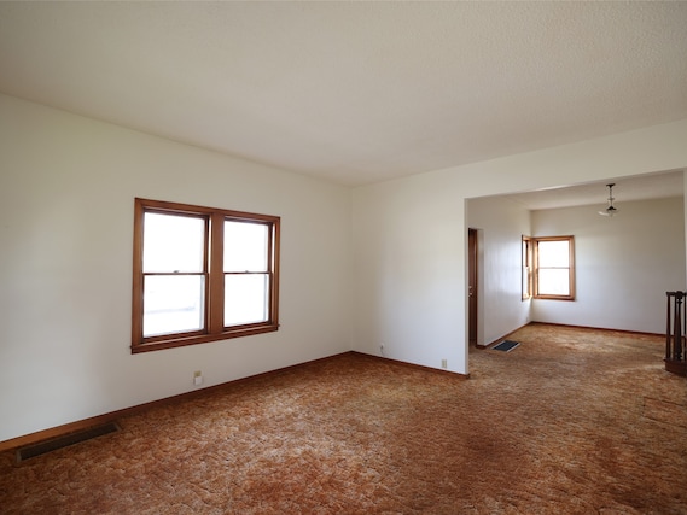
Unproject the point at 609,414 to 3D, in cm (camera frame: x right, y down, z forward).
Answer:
(263, 155, 343)

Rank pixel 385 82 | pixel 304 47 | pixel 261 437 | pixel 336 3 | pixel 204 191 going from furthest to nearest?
pixel 204 191 → pixel 261 437 → pixel 385 82 → pixel 304 47 → pixel 336 3

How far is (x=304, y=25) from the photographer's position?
191cm

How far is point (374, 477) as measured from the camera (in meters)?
2.41

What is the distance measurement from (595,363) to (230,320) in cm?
527

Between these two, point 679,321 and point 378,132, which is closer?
point 378,132

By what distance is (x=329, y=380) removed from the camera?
441 cm

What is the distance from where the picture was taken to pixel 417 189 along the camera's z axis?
501cm

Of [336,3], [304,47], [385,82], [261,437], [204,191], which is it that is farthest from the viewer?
[204,191]

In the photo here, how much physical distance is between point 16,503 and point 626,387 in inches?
226

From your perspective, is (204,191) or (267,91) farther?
(204,191)

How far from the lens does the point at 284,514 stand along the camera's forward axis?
204cm

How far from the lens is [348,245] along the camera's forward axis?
5793 mm

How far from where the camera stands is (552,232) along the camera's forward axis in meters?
8.26

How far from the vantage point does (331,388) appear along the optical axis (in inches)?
162

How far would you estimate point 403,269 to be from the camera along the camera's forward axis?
16.8 ft

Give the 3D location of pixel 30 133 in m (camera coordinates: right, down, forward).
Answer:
(-2.58, -1.03, 2.86)

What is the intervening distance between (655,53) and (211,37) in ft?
8.84

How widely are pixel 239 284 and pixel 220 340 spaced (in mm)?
731

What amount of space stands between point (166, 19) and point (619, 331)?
30.4 feet

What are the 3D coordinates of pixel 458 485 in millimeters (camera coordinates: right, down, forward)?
(769, 1529, 2324)

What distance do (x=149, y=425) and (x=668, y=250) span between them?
9228mm
